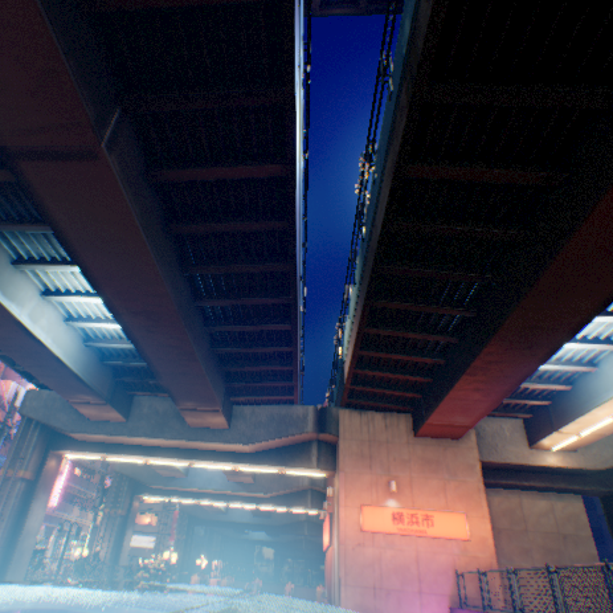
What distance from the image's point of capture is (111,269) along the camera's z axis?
34.4 feet

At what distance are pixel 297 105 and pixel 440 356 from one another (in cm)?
1141

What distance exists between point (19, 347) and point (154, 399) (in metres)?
8.47

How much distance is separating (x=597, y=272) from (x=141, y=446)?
69.3 ft

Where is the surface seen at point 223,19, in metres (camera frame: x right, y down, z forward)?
(-1.47, -4.95, 7.33)

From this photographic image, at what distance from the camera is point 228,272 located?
12652 mm

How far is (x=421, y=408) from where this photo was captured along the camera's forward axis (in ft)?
64.3

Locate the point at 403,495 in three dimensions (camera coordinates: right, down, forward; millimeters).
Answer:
(4265, 8566, 19424)

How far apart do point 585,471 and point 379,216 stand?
59.4ft

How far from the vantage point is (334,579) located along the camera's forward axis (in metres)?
20.2

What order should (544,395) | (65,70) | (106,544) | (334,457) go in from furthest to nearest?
(106,544) → (334,457) → (544,395) → (65,70)

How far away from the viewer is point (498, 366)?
14.2 meters

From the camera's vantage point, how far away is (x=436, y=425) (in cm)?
1939

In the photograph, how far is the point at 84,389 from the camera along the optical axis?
1789 cm

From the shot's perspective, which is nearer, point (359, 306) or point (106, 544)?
point (359, 306)

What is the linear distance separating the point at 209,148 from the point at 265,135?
1.30 m

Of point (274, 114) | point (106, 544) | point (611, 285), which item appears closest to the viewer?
point (274, 114)

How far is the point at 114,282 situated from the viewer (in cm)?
1097

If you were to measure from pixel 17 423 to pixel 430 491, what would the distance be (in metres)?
43.6

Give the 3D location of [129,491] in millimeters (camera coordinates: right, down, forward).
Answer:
(-14507, 15090, 32868)

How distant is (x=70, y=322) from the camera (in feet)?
50.4

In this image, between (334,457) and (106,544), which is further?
(106,544)

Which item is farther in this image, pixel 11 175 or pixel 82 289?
pixel 82 289
